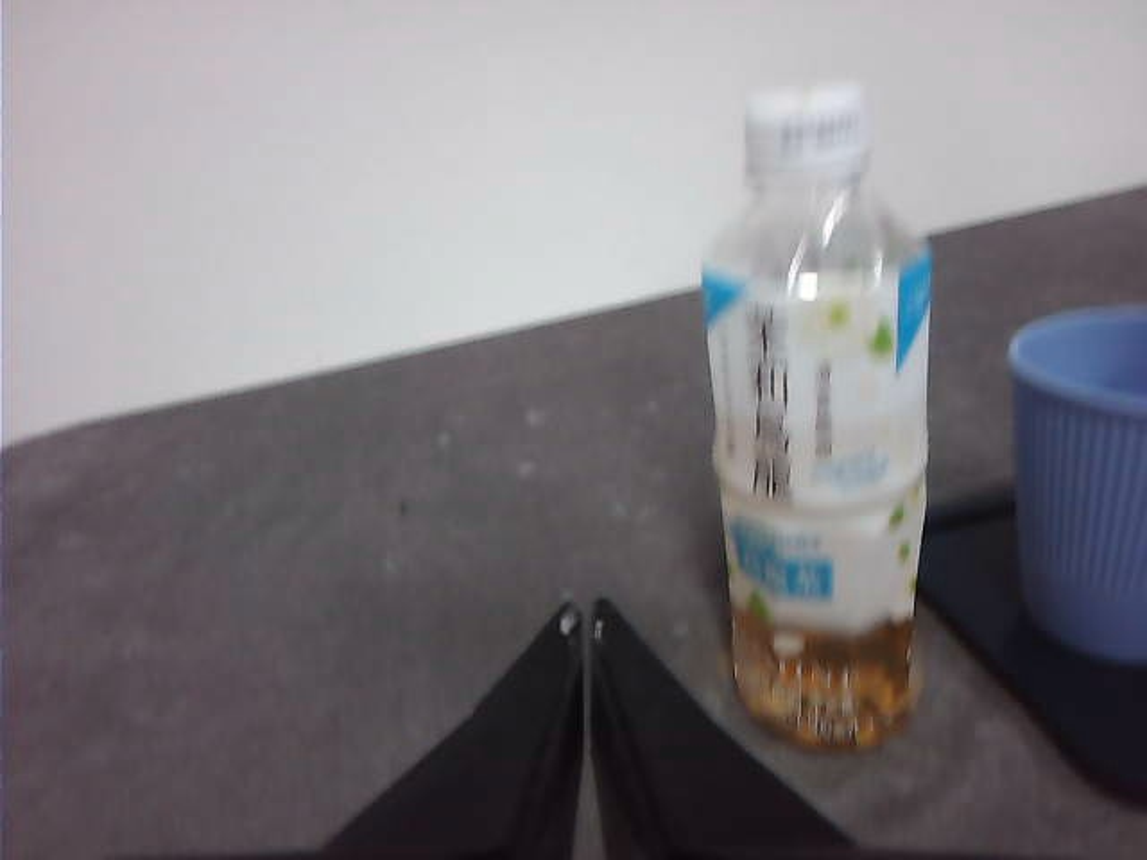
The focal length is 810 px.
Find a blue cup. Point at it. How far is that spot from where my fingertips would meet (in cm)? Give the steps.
Where the fingertips would meet: pixel (593, 626), depth ≈ 12.3 cm
Blue cup: pixel (1078, 359), depth ≈ 30.3 cm
Forward = object depth - fingertip depth = 30.3 - 12.3 = 18.0 cm
Right of the fingertips ≈ 18.0 cm
Down from the fingertips ≈ -5.6 cm
Distance = √(forward² + right² + down²) = √(18.0² + 18.0² + (-5.6)²) = 26.1 cm
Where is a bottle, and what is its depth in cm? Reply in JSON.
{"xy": [814, 282], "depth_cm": 21.4}
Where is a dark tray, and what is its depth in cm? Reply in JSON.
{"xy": [1088, 703], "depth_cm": 27.5}
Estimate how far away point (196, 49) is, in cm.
58.5
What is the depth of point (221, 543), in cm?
46.9
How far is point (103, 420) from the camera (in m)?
0.680
